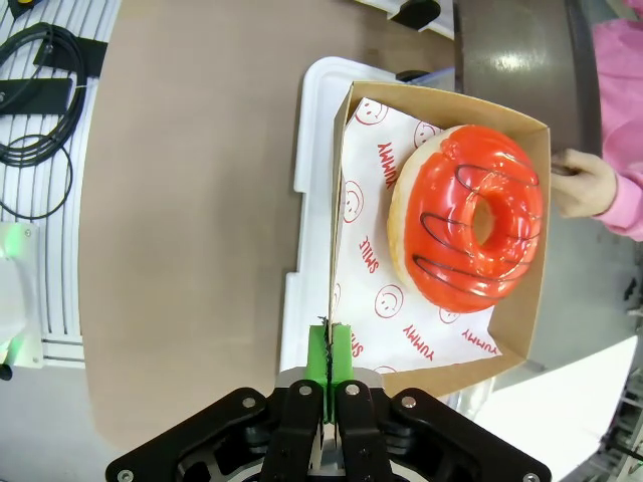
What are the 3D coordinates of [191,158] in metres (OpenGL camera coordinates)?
(-0.152, 0.106, -0.398)

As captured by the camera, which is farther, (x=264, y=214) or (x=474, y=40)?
(x=264, y=214)

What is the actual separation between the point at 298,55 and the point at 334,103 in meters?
0.081

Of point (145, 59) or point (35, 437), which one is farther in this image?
point (35, 437)

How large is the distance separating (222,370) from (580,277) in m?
2.960

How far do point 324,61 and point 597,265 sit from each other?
3213 millimetres

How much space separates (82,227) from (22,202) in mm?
212

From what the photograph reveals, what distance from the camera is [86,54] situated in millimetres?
426

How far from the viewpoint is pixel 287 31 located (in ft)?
1.372

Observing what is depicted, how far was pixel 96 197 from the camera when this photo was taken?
14.17 inches

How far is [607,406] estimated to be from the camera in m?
1.082

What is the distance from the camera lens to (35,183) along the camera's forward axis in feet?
1.432

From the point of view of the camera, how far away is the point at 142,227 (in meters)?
0.385

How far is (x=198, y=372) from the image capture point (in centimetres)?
42.9

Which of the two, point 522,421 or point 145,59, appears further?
point 522,421

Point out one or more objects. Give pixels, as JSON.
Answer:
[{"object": "red-glazed donut", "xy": [467, 229]}]

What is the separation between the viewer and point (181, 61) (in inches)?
14.77

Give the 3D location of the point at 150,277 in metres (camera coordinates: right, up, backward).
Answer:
(-0.202, -0.034, -0.396)
